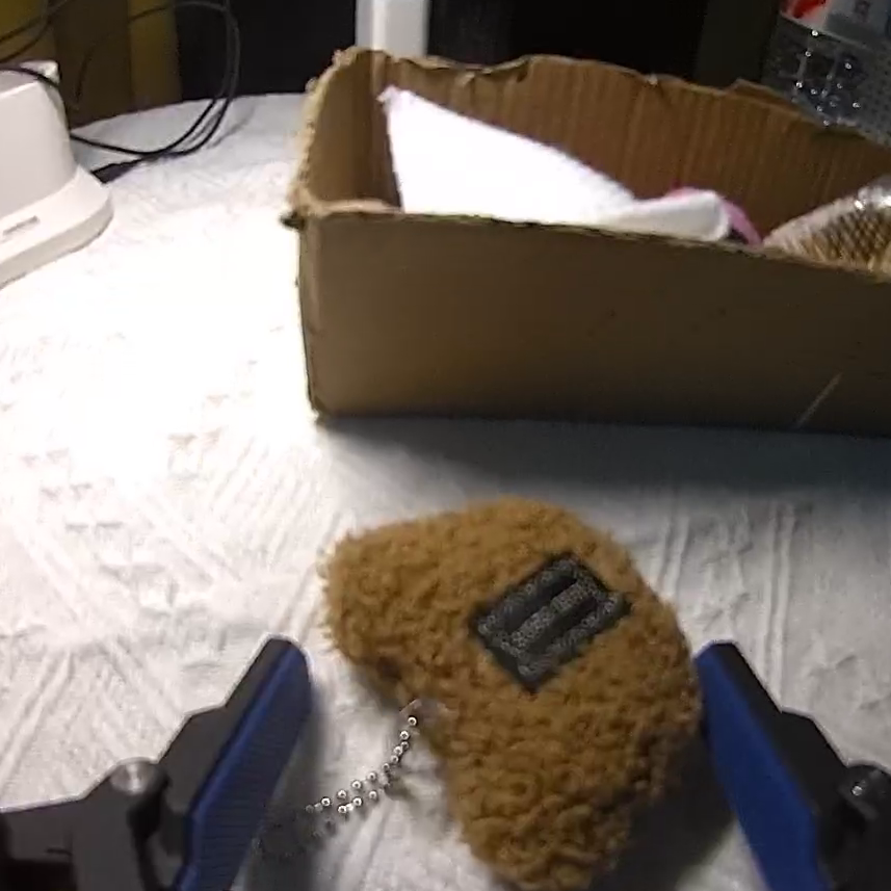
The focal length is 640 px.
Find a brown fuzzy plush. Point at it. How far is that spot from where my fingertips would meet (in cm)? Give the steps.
Where the fingertips would meet: at (492, 653), depth ≈ 13.1 cm
Brown fuzzy plush: at (548, 771), depth ≈ 8.8 cm
Ahead = object depth − fingertip depth = 8.8 − 13.1 = -4.3 cm
Right of the fingertips ≈ 0.8 cm
Down from the fingertips ≈ 0.7 cm
Distance = √(ahead² + right² + down²) = √((-4.3)² + 0.8² + 0.7²) = 4.4 cm
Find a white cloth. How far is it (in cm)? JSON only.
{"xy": [57, 504], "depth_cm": 13.5}
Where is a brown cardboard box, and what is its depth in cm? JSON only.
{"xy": [421, 312], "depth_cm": 13.5}
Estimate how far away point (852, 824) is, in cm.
6.4
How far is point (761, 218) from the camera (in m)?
0.245
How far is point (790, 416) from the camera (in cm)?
17.9
